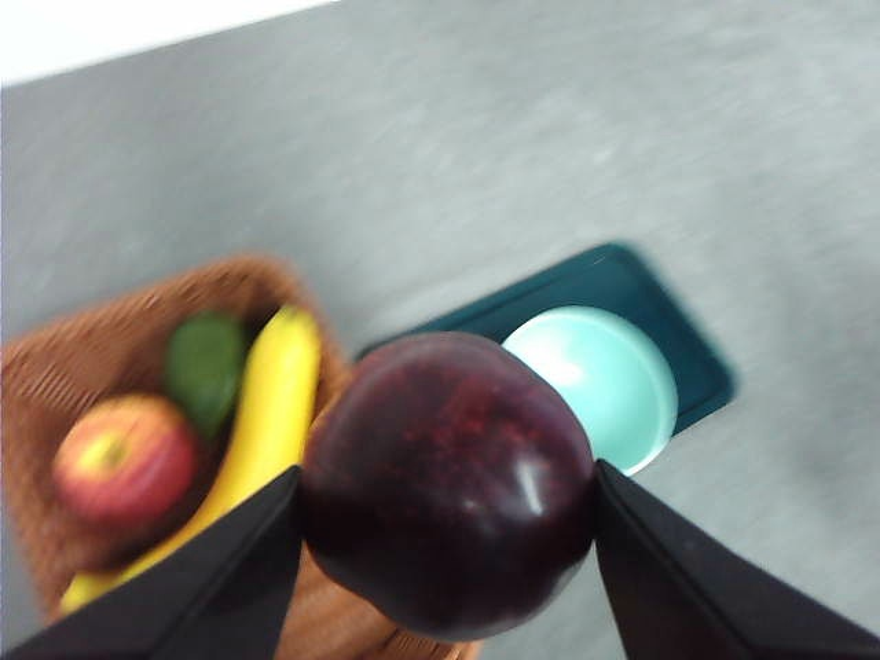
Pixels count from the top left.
Looking at the green fruit at pixel (208, 369), how wide is it (cm)? 4.5
Tell me how long the green fruit at pixel (208, 369) is, end to end. Report lengths in cm. 7.4
Of the dark maroon plum at pixel (447, 487) and the green fruit at pixel (208, 369), which has the smaller depth? dark maroon plum
